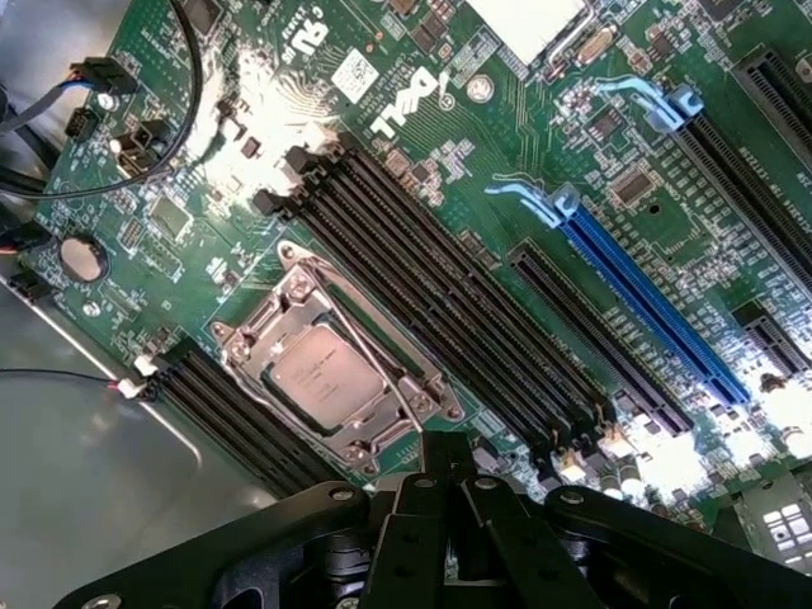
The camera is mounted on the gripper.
Could a parallel gripper set to 8 centimetres close around the cpu @ (331, 378)?
=> Yes.
How far would I have to move to get from the board @ (227, 116) to the cpu @ (331, 378) in a straight line, in centimetres? Number only.
=> 11.0
Pick the nearer of the board @ (227, 116) and the cpu @ (331, 378).
=> board
